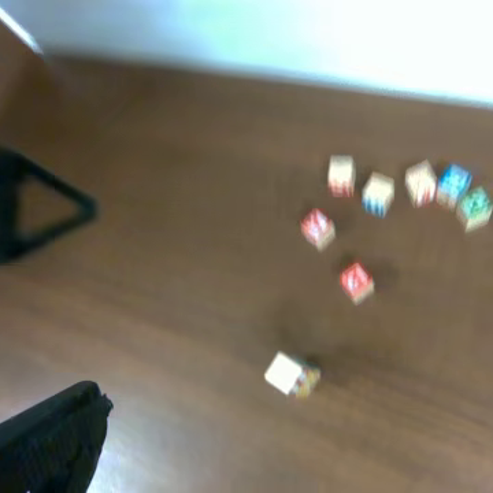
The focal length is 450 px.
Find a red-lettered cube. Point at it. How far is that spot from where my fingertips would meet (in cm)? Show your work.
Where the fingertips would meet: pixel (312, 408), depth ≈ 9.5 cm
Red-lettered cube: pixel (355, 280), depth ≈ 53.1 cm
Forward = object depth - fingertip depth = 53.1 - 9.5 = 43.6 cm
Right of the fingertips ≈ 5.0 cm
Down from the fingertips ≈ 0.7 cm
Distance = √(forward² + right² + down²) = √(43.6² + 5.0² + 0.7²) = 43.9 cm
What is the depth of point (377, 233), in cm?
58.1
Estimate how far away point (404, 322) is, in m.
0.53
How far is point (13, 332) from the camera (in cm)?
65.7
